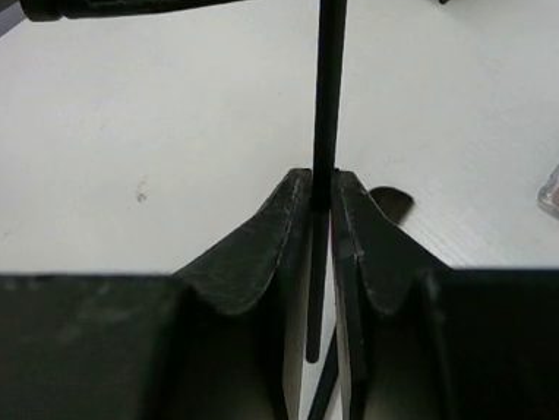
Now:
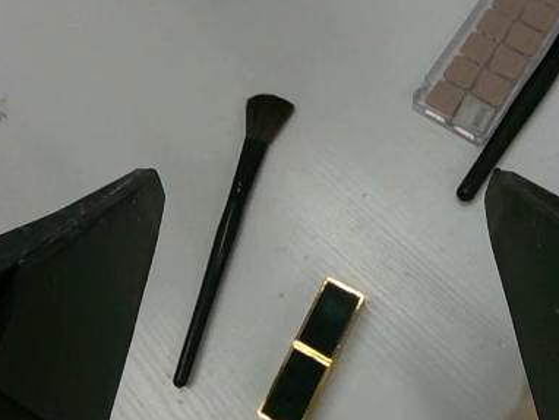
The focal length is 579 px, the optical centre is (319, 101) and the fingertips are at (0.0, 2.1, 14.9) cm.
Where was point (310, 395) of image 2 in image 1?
out of view
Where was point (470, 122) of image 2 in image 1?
out of view
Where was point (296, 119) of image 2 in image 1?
[415, 213]
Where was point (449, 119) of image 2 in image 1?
out of view
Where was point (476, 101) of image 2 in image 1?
out of view
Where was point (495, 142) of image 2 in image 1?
out of view
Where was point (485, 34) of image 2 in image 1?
out of view
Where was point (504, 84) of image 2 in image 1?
out of view
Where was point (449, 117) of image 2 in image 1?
out of view
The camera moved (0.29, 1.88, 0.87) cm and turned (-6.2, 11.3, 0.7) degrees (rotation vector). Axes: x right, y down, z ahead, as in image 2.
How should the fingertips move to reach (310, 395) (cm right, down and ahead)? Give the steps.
In image 1: out of view, so can't triangulate
Depth ≈ 27.9 cm
Right of the camera = (x − centre x) × depth ÷ focal length = (310 − 319) × 27.9 ÷ 579 = -0.4 cm
Down from the camera = (y − centre y) × depth ÷ focal length = (395 − 101) × 27.9 ÷ 579 = 14.2 cm
Offset = (right, down, depth) − fingertips = (-0.4, 14.2, 27.9) − (0.0, 2.1, 14.9) = (-0.4, 12.1, 13.0) cm
Is that point where the fingertips would close? no
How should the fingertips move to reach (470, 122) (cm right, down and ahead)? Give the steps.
In image 1: out of view, so can't triangulate
Depth ≈ 34.4 cm
Right of the camera = (x − centre x) × depth ÷ focal length = (470 − 319) × 34.4 ÷ 579 = 9.0 cm
Down from the camera = (y − centre y) × depth ÷ focal length = (122 − 101) × 34.4 ÷ 579 = 1.2 cm
Offset = (right, down, depth) − fingertips = (9.0, 1.2, 34.4) − (0.0, 2.1, 14.9) = (9.0, -0.9, 19.5) cm
Is that point where the fingertips would close? no
